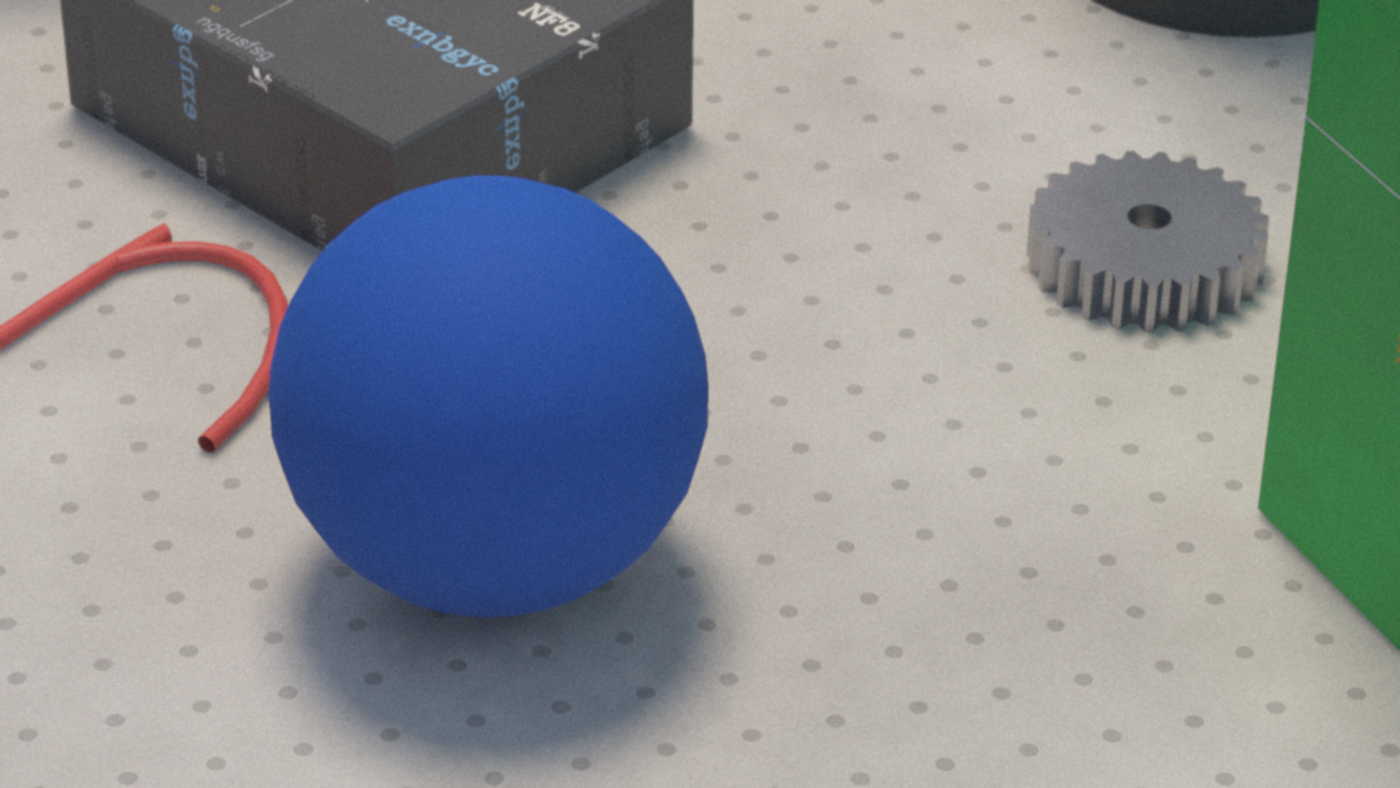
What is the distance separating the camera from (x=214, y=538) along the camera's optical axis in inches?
24.76

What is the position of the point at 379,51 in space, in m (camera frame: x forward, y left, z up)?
(0.686, 0.055, 0.059)

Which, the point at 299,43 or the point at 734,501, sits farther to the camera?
the point at 299,43

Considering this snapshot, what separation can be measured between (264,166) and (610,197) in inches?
2.43

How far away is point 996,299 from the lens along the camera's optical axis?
0.683 m

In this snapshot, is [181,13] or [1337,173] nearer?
[1337,173]

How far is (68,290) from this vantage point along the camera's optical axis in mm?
677

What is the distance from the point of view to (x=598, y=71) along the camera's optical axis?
2.282 ft

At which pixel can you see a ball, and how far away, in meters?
(488, 396), 0.571 meters

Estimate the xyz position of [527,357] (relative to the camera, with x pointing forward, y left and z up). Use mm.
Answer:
(572, 25, 5)

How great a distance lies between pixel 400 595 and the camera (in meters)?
0.597

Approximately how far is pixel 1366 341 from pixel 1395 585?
0.129 feet

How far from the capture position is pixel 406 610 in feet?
2.019

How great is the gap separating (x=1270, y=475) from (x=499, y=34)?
0.158 metres

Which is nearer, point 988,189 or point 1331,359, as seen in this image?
point 1331,359

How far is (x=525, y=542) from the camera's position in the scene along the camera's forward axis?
579 mm

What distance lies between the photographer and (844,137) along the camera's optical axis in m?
0.722

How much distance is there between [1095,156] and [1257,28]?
5.3 cm
